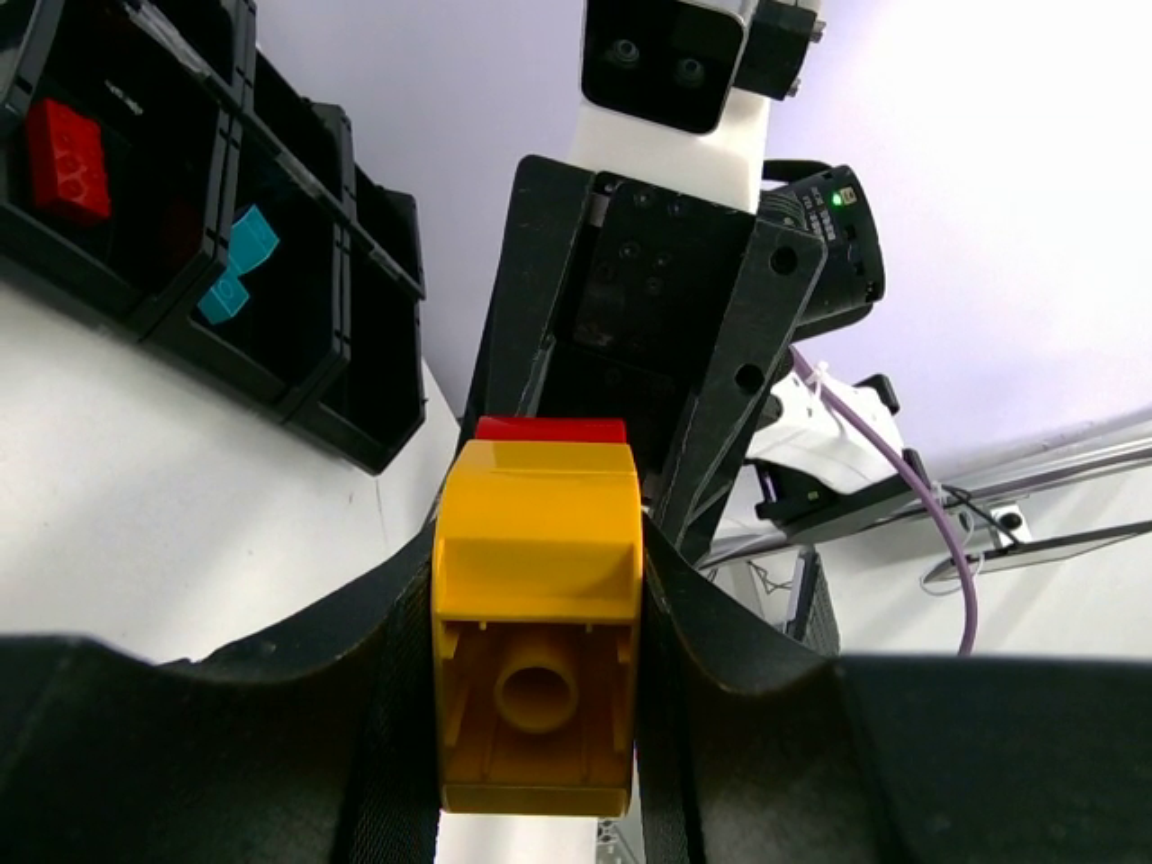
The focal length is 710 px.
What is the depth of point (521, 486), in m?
0.110
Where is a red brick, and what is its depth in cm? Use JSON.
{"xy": [67, 161], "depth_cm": 40.3}
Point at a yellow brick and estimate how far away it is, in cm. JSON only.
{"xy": [540, 596], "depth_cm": 10.3}
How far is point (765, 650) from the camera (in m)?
0.078
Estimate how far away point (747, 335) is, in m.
0.185
